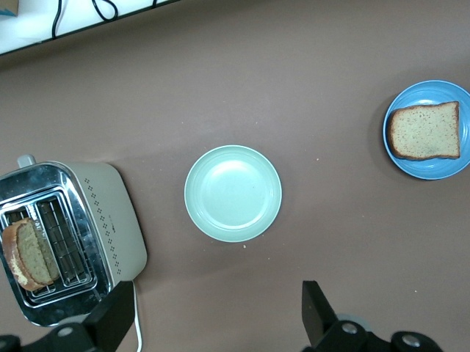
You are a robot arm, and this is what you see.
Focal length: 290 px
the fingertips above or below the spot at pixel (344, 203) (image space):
below
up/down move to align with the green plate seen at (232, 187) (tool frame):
0.7 cm up
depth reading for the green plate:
59.7 cm
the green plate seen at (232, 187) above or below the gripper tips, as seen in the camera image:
above
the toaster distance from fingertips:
35.2 cm
